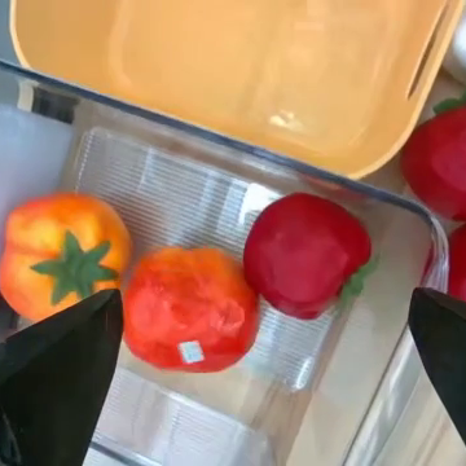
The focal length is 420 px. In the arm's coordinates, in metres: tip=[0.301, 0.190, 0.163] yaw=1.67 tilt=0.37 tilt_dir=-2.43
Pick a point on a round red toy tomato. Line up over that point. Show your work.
Round red toy tomato: pixel (308, 240)
Where the gripper would land: (293, 267)
Offset right in the image ~ 0.007 m
Offset up in the image ~ 0.014 m
Image right, in the arm's axes = (cos(yaw), sin(yaw)) = (cos(1.67), sin(1.67)) = (-0.099, 0.995)
Image up, in the arm's axes = (-sin(yaw), cos(yaw)) = (-0.995, -0.099)
Move = offset right * image right + offset up * image up = 0.007 * (-0.099, 0.995) + 0.014 * (-0.995, -0.099) = (-0.015, 0.006) m
Goal = tip + move = (0.301, 0.190) + (-0.015, 0.006) = (0.286, 0.196) m
Length of the move = sqrt((-0.015)**2 + 0.006**2) = 0.016 m
Lined up before moving (within 0.02 m)? 0.016 < 0.02, so yes
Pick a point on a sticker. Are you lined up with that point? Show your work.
Sticker: pixel (190, 350)
Where the gripper would land: (293, 267)
Offset right in the image ~ -0.054 m
Offset up in the image ~ -0.045 m
Image right, in the arm's axes = (cos(yaw), sin(yaw)) = (cos(1.67), sin(1.67)) = (-0.099, 0.995)
Image up, in the arm's axes = (-sin(yaw), cos(yaw)) = (-0.995, -0.099)
Move = offset right * image right + offset up * image up = -0.054 * (-0.099, 0.995) + (-0.045) * (-0.995, -0.099) = (0.050, -0.049) m
Goal = tip + move = (0.301, 0.190) + (0.050, -0.049) = (0.351, 0.141) m
Length of the move = sqrt(0.050**2 + (-0.049)**2) = 0.070 m
Lined up (within 0.02 m)? 0.070 >= 0.02, so no
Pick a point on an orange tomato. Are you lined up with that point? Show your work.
Orange tomato: pixel (66, 253)
Where the gripper would land: (293, 267)
Offset right in the image ~ -0.122 m
Offset up in the image ~ 0.006 m
Image right, in the arm's axes = (cos(yaw), sin(yaw)) = (cos(1.67), sin(1.67)) = (-0.099, 0.995)
Image up, in the arm's axes = (-sin(yaw), cos(yaw)) = (-0.995, -0.099)
Move = offset right * image right + offset up * image up = -0.122 * (-0.099, 0.995) + 0.006 * (-0.995, -0.099) = (0.006, -0.122) m
Goal = tip + move = (0.301, 0.190) + (0.006, -0.122) = (0.307, 0.068) m
Length of the move = sqrt(0.006**2 + (-0.122)**2) = 0.122 m
Lined up (within 0.02 m)? 0.122 >= 0.02, so no
